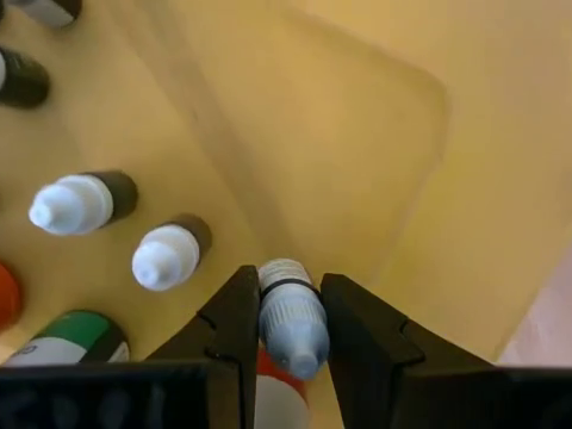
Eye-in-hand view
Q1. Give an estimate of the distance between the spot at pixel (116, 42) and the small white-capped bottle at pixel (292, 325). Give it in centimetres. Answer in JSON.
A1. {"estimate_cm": 11.8}

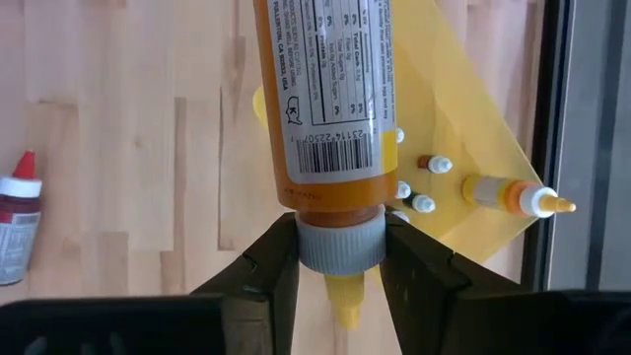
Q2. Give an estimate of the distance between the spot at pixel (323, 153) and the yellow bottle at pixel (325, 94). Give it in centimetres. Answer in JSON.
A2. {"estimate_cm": 1.4}

